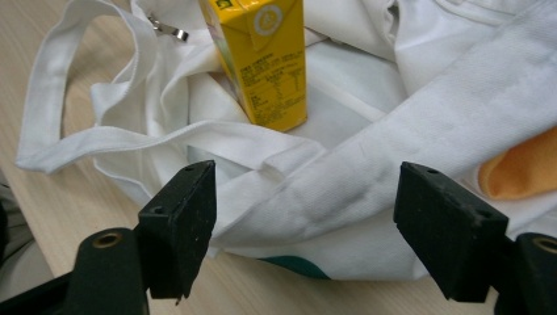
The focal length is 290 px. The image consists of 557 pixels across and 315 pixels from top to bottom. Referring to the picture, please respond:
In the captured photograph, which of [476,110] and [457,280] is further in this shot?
[476,110]

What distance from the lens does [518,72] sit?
11.9 cm

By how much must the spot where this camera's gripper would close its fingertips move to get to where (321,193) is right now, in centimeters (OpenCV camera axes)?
(1.0, 0.9, 1.0)

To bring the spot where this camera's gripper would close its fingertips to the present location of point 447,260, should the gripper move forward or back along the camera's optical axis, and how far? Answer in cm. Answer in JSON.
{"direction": "back", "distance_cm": 4.1}

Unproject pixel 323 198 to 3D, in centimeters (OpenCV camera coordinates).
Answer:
(2.0, 1.8, 12.2)

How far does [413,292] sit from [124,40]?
1.057 ft

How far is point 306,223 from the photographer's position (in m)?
0.124

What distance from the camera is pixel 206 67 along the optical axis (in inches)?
8.16

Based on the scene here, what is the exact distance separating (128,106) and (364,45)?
188 millimetres

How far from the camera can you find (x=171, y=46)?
24.0 centimetres

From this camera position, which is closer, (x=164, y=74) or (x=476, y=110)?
(x=476, y=110)

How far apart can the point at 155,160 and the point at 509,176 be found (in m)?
0.196

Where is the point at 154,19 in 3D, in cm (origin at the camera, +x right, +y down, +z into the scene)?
(-10.4, -11.7, 23.9)

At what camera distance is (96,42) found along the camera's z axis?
11.08 inches

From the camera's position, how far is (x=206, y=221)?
8.8 centimetres

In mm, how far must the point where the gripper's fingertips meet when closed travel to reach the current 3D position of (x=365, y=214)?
37

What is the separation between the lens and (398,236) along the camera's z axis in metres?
0.137

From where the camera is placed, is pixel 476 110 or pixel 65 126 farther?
pixel 65 126

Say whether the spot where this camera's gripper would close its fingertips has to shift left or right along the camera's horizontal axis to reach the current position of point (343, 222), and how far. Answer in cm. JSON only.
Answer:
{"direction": "right", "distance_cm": 2.0}

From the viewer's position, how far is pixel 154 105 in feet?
0.621

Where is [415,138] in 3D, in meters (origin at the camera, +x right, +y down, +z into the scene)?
(0.061, -0.008, 0.125)

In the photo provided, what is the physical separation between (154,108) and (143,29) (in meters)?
0.055

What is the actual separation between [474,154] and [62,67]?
30.9cm

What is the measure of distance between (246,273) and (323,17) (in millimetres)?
212

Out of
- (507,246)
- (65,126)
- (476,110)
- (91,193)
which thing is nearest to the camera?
(507,246)

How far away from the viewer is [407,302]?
0.155 meters

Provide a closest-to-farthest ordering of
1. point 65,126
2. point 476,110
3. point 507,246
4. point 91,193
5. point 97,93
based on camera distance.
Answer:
point 507,246 < point 476,110 < point 97,93 < point 91,193 < point 65,126
